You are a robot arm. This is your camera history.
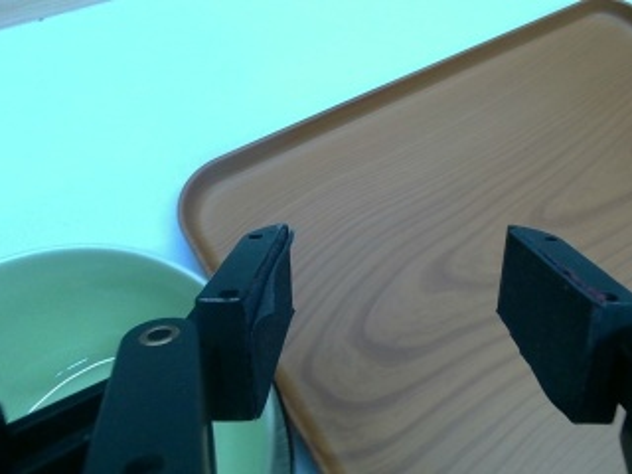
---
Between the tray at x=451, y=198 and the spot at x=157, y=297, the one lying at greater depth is the tray at x=451, y=198.
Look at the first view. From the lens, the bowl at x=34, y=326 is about 16.1 cm away.
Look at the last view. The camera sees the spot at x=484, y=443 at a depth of 18.2 cm.
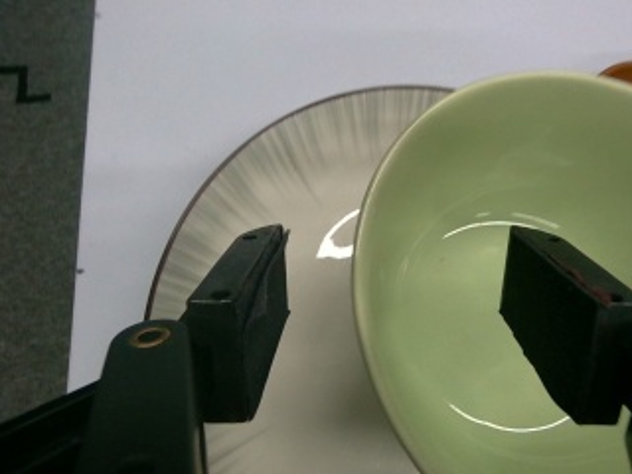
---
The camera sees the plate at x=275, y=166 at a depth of 16.1 cm.
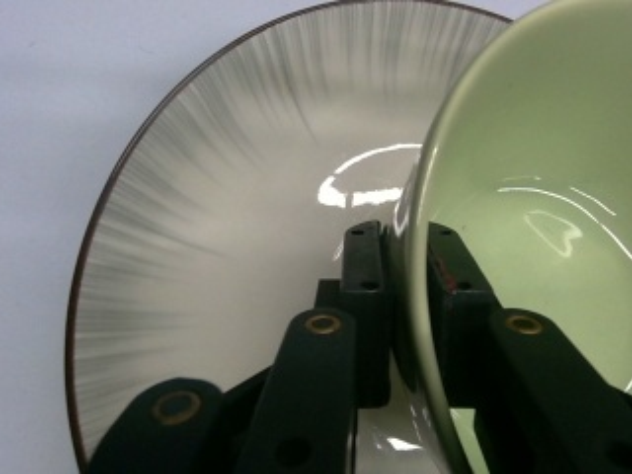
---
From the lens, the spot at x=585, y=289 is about 13.1 cm away.
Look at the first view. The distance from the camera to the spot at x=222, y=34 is 30.1 cm.
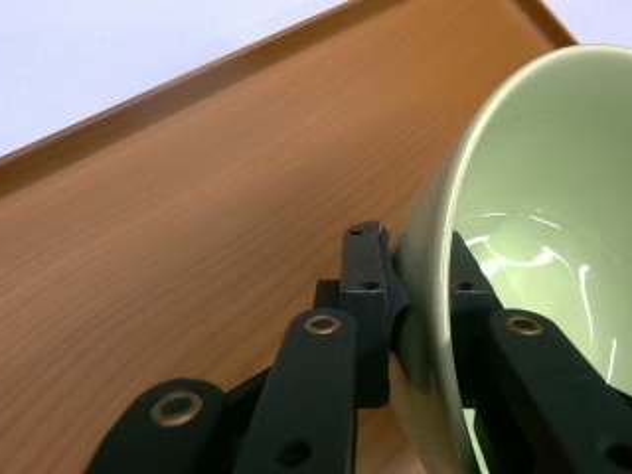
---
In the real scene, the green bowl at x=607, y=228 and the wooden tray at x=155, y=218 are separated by 17.7 cm, point to point.
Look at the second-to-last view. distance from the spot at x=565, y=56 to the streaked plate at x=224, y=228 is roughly 9.5 cm
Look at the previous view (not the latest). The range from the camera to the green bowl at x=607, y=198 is 12.8 cm.
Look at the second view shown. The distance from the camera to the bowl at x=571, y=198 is 14.2 cm.
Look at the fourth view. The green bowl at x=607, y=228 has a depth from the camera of 15.7 cm.
